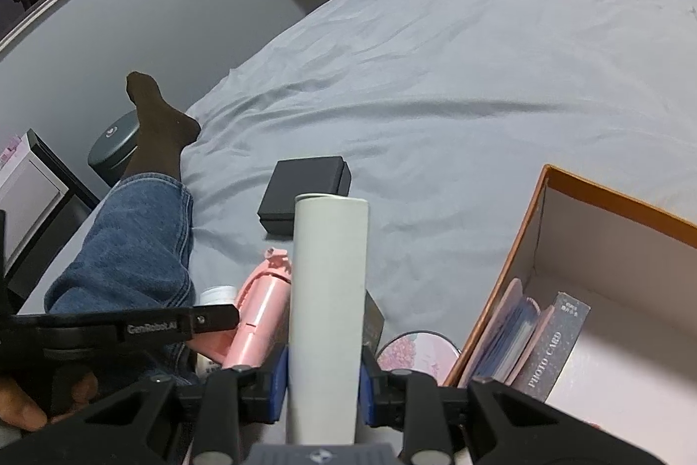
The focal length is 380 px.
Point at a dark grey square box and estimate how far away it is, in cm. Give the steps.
Position in the image: (294, 178)
Endpoints: (259, 217), (341, 157)
Size in the image = sqrt((341 - 259)**2 + (217 - 157)**2) = 102 px
Real size ~ 8.7 cm
Depth = focal length * real size / size in the image = 380 * 8.7 / 102 = 32.4 cm
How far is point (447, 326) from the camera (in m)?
0.239
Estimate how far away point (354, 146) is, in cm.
35.3
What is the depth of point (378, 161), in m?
0.333
